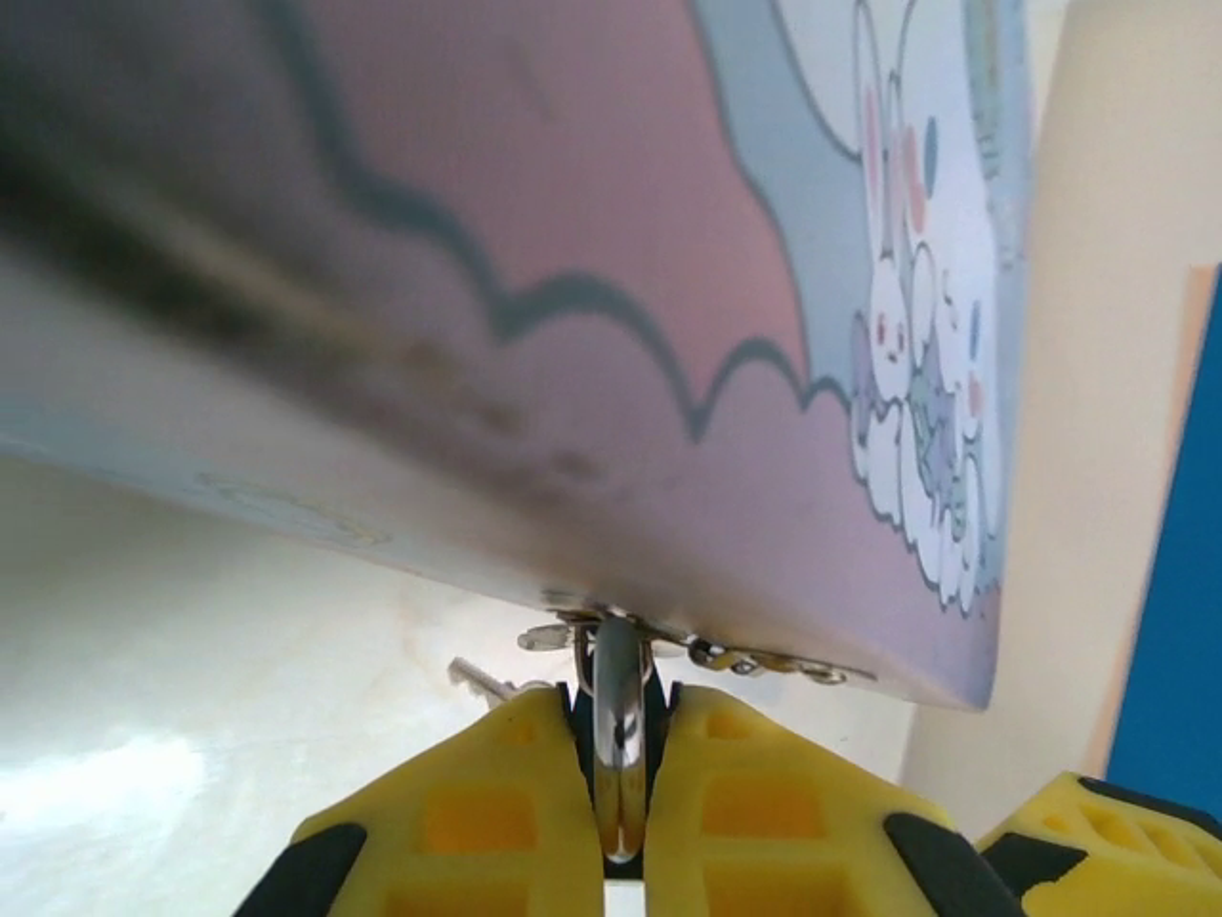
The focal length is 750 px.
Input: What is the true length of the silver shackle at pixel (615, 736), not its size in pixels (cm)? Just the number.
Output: 2.3
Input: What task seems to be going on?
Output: The gripper seems to be holding a shiny metal piece with keys and a chain attached, beside a cartoon-printed object.
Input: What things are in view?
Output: Yellow and black gripper fingers, a shiny metal piece, a key, a small chain, a pastel object with cartoon bunnies, a pale surface and a blue area at the right.
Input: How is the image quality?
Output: Soft, with nearby blur and a bright glare at lower left.
